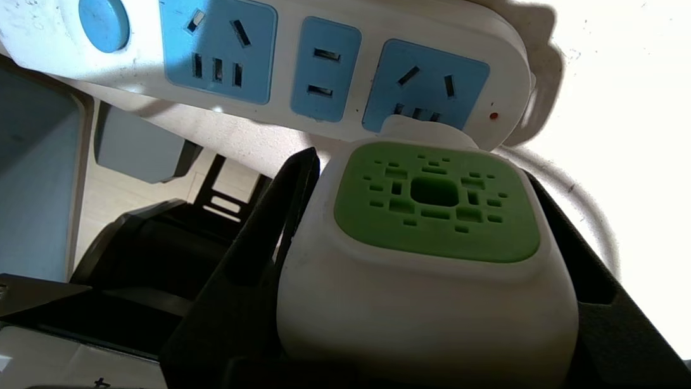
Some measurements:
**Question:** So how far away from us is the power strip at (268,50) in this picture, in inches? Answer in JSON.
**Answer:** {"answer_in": 5.7}

